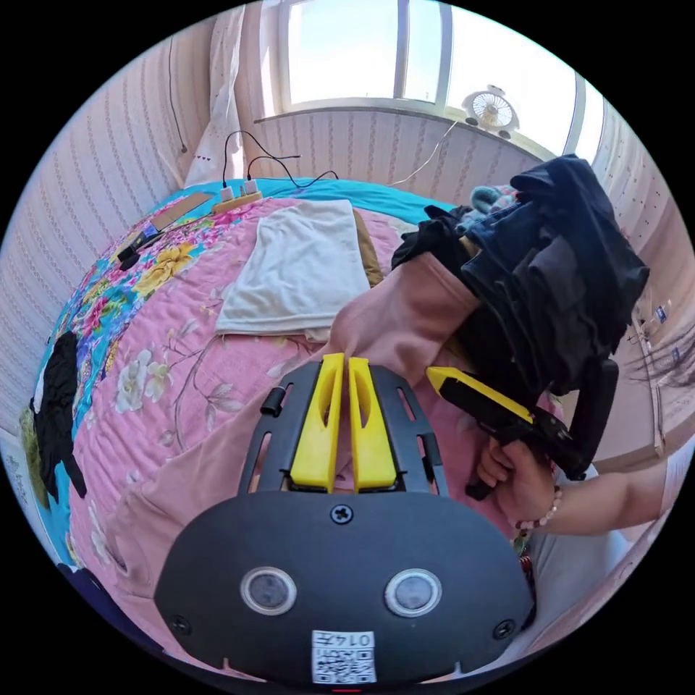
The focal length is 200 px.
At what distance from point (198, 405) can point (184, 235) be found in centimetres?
69.0

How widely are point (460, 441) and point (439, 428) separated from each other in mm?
31

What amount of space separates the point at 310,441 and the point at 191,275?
0.566 meters

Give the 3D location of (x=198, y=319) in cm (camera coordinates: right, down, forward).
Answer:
(-29.7, -6.7, 32.8)

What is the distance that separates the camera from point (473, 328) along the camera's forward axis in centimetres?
23.2

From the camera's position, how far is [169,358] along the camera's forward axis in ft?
0.939

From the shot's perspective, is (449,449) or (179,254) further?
(179,254)

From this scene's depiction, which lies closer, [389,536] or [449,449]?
[389,536]

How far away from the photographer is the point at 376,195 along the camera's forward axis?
558 millimetres

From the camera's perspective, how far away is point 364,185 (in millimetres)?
598

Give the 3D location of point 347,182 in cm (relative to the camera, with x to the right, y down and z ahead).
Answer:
(-1.1, -66.1, 61.7)

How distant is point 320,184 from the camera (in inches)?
24.28

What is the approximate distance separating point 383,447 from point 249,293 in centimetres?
34.1

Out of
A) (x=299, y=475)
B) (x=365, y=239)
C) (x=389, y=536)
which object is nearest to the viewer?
(x=389, y=536)

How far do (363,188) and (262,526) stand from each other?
0.839 m

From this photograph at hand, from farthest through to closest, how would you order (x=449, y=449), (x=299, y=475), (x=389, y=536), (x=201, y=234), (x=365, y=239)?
(x=201, y=234)
(x=365, y=239)
(x=449, y=449)
(x=299, y=475)
(x=389, y=536)

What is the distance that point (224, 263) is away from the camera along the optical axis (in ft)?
1.363

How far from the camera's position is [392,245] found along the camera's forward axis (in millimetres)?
434

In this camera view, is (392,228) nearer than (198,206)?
Yes

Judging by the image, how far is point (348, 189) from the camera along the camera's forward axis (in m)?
0.583

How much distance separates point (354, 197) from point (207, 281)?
20.80 inches

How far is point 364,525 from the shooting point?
4.3 cm

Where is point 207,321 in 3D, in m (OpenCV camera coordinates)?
(-0.270, -0.063, 0.326)
